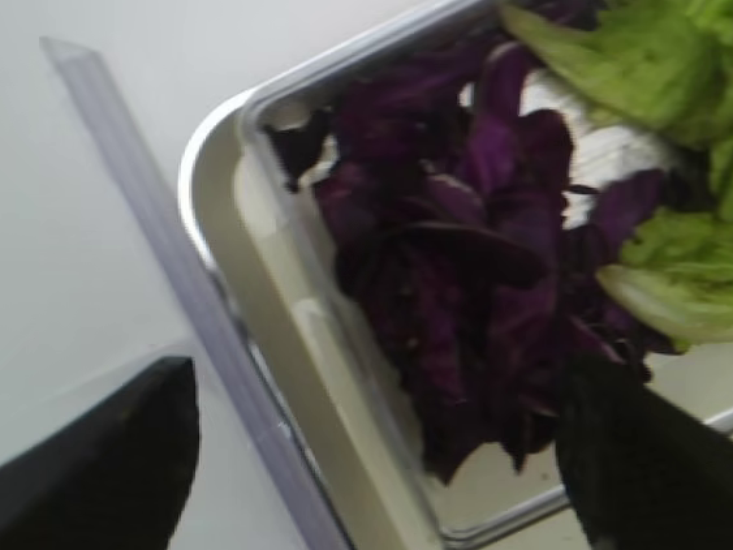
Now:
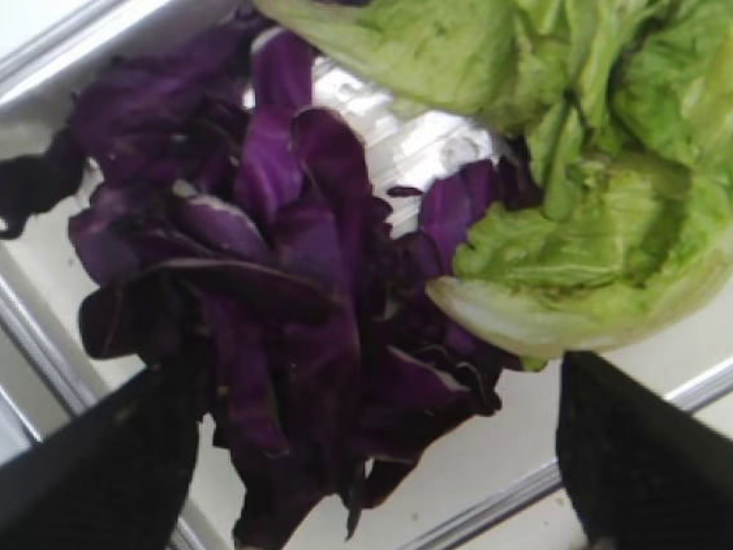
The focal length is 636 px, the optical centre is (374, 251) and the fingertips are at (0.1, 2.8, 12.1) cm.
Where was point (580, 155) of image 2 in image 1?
out of view
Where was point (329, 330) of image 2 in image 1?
[532, 294]
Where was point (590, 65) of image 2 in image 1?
out of view
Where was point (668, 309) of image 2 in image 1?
out of view
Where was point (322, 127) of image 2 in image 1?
[545, 125]
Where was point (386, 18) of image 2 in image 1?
[607, 42]
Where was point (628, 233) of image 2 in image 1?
out of view
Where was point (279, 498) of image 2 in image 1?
[447, 440]
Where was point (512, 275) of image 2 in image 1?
[671, 268]
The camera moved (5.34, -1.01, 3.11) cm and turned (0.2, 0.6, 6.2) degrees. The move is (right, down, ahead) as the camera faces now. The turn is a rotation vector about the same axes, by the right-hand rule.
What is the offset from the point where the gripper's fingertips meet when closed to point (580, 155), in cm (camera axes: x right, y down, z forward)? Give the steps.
Match in image 1: out of view, so can't triangulate
Depth ≈ 15.9 cm
Right of the camera = (x - centre x) × depth / focal length = (580 - 374) × 15.9 / 636 = 5.2 cm
Down from the camera = (y - centre y) × depth / focal length = (155 - 251) × 15.9 / 636 = -2.4 cm
Offset = (right, down, depth) - fingertips = (5.2, -2.4, 15.9) - (0.1, 2.8, 12.1) = (5.1, -5.2, 3.8) cm
If I closed now, would that point be between the fingertips? no
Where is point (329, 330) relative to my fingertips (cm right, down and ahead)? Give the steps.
Match in image 1: (532, 294)
Lens distortion: small
With the camera's turn undone = (532, 294) rotated by (-0.2, -0.6, -6.2) degrees = (529, 279)
Shift in x = 529 - 329 = 200 px
Pixels from centre = 529 - 374 = 155 px
Depth = (focal length × move right - pixels from centre × move ahead) / shift = (636 × 5.34 - 155 × 3.11) / 200 = (3396.24 - 482.05) / 200 = 2914.19 / 200 = 14.6 cm
Right of the camera = (x - centre x) × depth / focal length = (329 - 374) × 14.6 / 636 = -1.0 cm
Down from the camera = (y - centre y) × depth / focal length = (330 - 251) × 14.6 / 636 = 1.8 cm
Offset = (right, down, depth) - fingertips = (-1.0, 1.8, 14.6) - (0.1, 2.8, 12.1) = (-1.1, -1.0, 2.5) cm
If I closed now, would that point be between the fingertips? no
